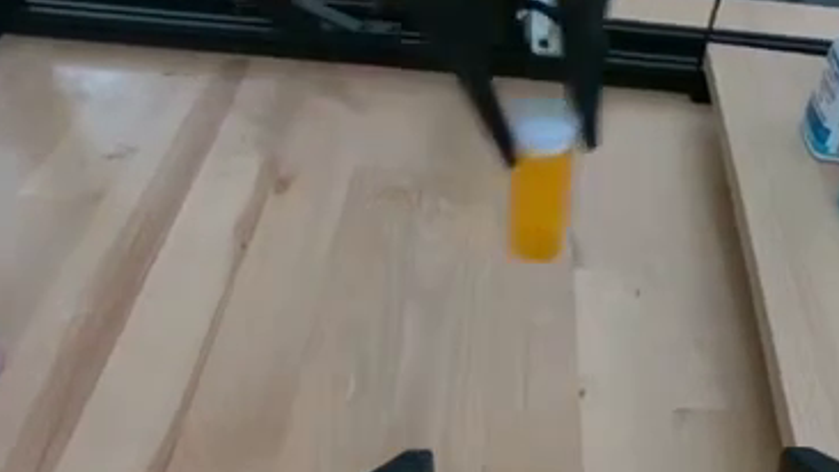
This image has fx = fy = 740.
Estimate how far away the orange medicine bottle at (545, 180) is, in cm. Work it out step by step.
True size ≈ 2.2 cm
Edge pixels: (512, 179), (572, 181)
Size in pixels = √((572 - 512)² + (181 - 179)²) = 60 px
Depth = focal length × true size / size in pixels = 740 × 2.2 / 60 = 27.1 cm
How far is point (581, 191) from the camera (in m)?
0.487
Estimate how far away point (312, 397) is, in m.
0.359
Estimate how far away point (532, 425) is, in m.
0.362
